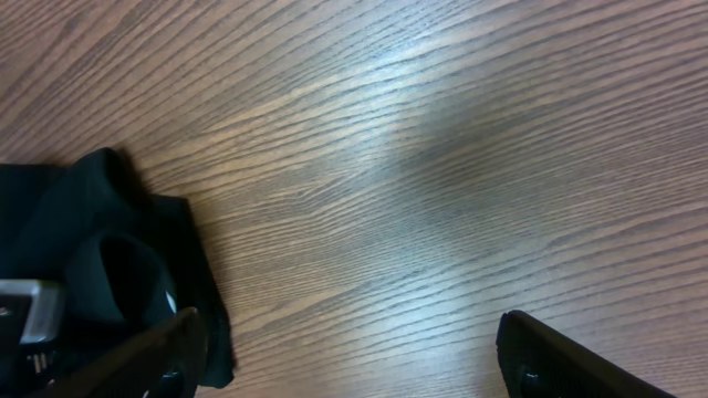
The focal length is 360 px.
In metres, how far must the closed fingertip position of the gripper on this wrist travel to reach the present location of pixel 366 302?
0.221

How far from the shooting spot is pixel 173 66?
0.278 metres

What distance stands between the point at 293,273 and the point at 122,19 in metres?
0.244

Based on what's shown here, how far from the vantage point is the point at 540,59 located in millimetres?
225

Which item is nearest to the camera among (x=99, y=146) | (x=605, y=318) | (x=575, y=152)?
(x=575, y=152)

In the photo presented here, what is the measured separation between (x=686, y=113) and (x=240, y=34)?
29.7cm

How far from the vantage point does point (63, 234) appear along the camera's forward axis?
306 mm

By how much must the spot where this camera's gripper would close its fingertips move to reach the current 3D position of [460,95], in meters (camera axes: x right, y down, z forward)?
(0.075, -0.104, 0.147)

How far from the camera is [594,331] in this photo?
0.273 metres

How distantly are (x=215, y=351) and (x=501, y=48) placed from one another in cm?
35.0

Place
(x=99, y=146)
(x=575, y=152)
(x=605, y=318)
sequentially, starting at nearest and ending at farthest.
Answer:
(x=575, y=152)
(x=605, y=318)
(x=99, y=146)

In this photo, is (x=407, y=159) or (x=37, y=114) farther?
(x=37, y=114)

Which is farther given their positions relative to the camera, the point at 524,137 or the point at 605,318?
the point at 605,318

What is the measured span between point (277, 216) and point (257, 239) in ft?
0.100

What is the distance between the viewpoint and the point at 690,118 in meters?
0.218

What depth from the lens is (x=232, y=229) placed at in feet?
1.027

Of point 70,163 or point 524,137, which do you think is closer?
point 524,137

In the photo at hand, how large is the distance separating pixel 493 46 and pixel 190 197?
264 mm

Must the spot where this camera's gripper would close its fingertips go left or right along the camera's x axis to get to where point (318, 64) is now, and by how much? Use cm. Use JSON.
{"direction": "left", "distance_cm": 2.3}

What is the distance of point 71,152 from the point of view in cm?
32.4

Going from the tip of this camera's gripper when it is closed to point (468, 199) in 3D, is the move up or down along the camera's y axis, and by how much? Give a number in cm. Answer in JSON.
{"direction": "up", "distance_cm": 3.3}

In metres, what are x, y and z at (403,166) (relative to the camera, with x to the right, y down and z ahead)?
(0.039, -0.023, 0.265)

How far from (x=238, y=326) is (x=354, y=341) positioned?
0.377 ft

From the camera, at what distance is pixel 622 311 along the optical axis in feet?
0.865

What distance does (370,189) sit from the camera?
0.905 feet

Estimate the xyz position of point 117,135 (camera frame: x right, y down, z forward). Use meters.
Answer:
(-0.201, -0.054, 0.308)

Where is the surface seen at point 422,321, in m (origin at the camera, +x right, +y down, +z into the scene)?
(0.060, 0.105, 0.303)
